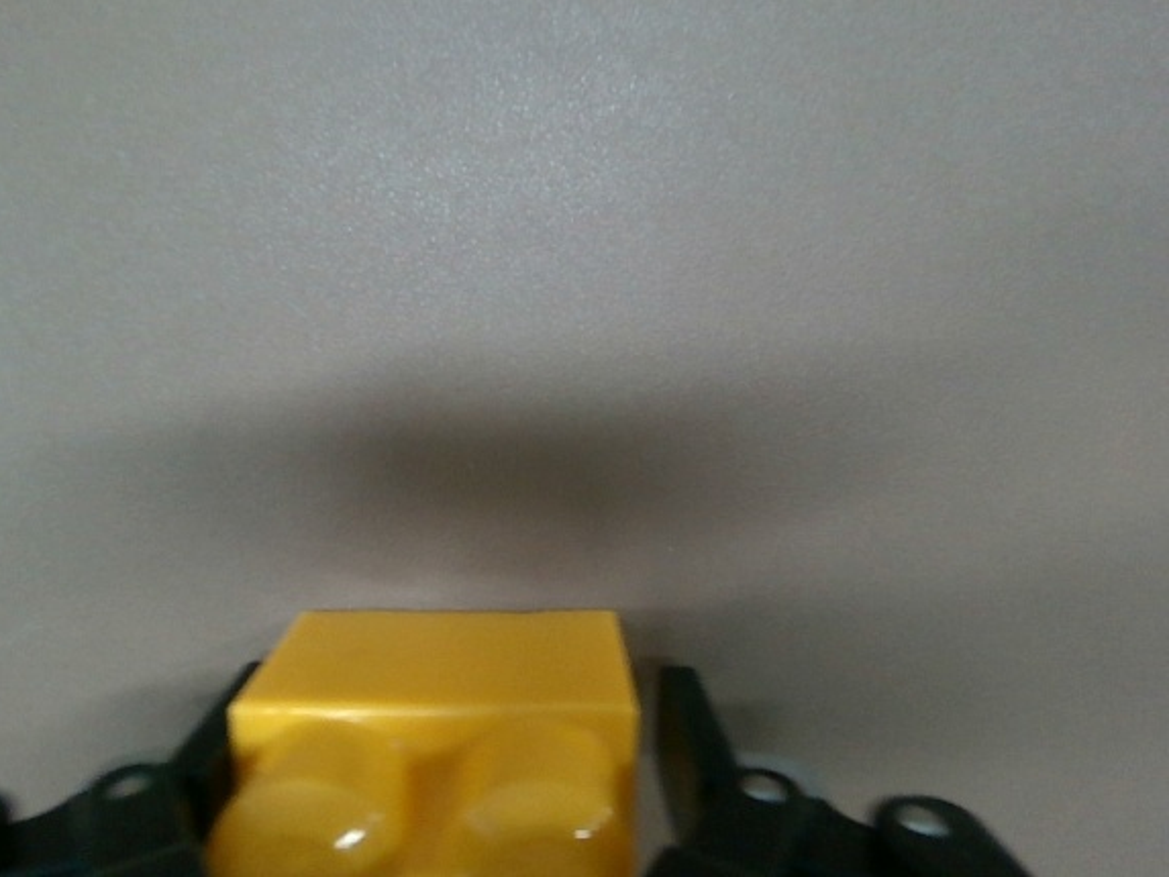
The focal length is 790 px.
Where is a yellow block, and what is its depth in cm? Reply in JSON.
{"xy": [409, 743], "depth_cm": 11.8}
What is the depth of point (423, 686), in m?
0.124
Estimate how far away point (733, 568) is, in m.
0.150
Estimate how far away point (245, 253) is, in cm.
14.2
